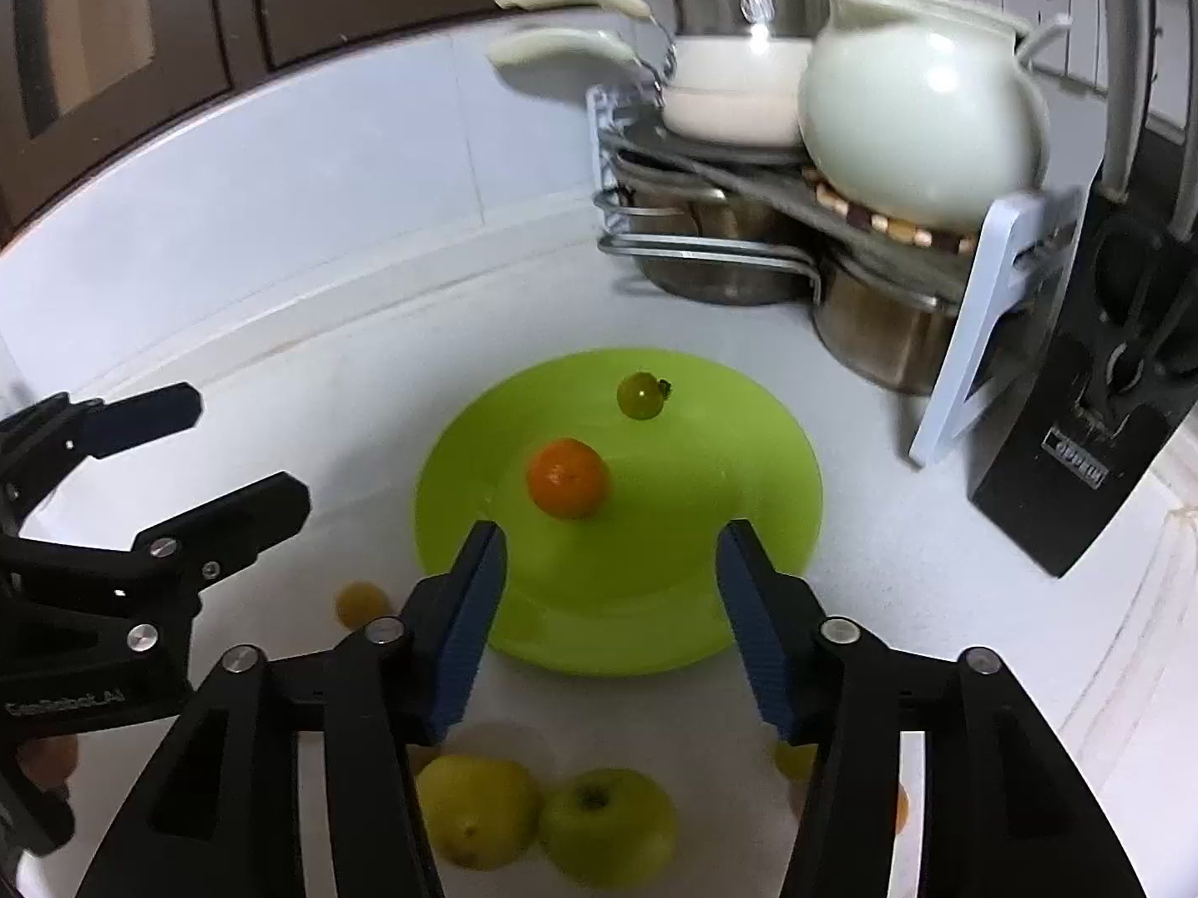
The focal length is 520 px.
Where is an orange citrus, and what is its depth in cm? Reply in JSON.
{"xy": [568, 476], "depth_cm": 25.1}
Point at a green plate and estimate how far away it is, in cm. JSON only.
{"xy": [688, 571], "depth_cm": 23.9}
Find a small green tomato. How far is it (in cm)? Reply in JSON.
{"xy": [642, 396], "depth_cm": 31.9}
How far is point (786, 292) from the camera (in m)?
0.415
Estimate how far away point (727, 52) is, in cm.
31.0
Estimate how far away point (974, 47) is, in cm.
15.4
